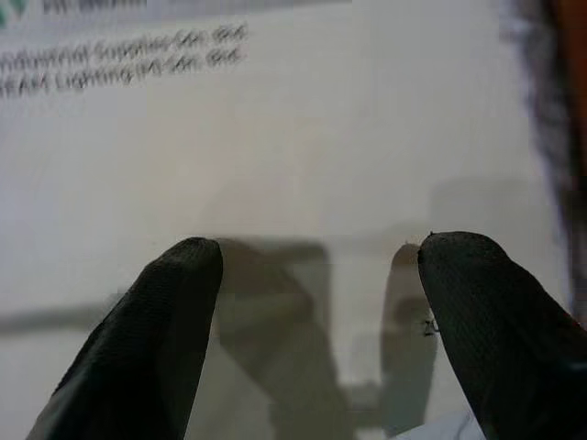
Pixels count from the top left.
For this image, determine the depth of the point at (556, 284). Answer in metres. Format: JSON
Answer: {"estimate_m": 0.121}
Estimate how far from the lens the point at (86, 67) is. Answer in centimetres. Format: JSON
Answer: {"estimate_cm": 10.1}
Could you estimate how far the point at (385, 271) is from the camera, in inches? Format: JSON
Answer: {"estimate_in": 4.5}
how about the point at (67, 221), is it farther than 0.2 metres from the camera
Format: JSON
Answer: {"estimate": false}
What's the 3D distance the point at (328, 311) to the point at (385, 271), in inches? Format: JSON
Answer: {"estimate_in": 0.8}
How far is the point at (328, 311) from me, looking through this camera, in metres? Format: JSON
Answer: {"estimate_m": 0.113}
